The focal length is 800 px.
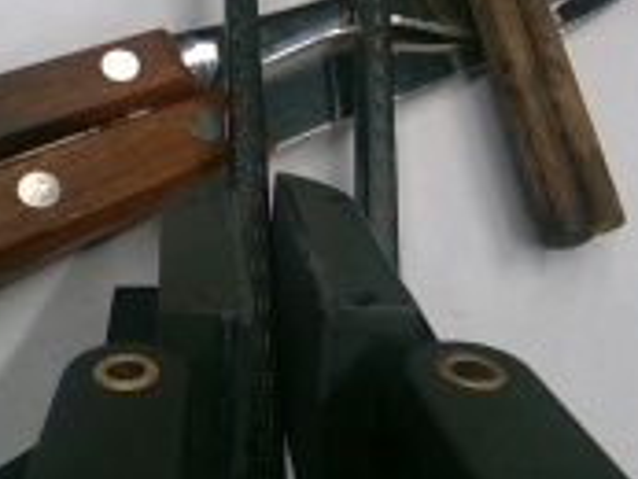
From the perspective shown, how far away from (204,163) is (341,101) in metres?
0.032

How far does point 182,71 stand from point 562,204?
0.062 m

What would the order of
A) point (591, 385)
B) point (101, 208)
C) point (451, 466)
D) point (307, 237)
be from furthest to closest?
1. point (591, 385)
2. point (101, 208)
3. point (307, 237)
4. point (451, 466)

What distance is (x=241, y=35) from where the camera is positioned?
129 mm

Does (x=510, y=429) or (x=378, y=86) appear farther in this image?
(x=378, y=86)

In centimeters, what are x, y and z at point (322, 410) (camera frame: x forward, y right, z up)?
(7.7, 0.0, -1.6)

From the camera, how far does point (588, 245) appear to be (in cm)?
14.2

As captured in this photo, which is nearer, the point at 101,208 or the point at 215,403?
the point at 215,403

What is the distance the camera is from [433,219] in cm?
13.6

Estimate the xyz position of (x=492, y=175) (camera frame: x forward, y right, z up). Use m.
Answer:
(0.143, 0.029, 0.011)

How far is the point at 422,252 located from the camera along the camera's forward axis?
5.23 inches

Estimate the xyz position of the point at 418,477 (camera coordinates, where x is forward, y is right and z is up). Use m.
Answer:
(0.068, 0.008, -0.019)

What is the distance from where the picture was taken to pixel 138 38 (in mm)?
122

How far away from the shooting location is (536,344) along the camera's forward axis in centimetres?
13.2

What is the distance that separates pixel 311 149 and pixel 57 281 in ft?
0.142

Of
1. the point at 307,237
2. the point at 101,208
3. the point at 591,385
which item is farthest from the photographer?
the point at 591,385

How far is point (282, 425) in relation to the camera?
0.285ft

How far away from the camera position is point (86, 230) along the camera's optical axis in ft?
0.357

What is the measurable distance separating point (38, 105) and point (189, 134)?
0.023m

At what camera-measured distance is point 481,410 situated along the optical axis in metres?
0.068

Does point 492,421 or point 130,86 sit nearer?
point 492,421

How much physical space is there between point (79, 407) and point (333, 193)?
0.046 meters
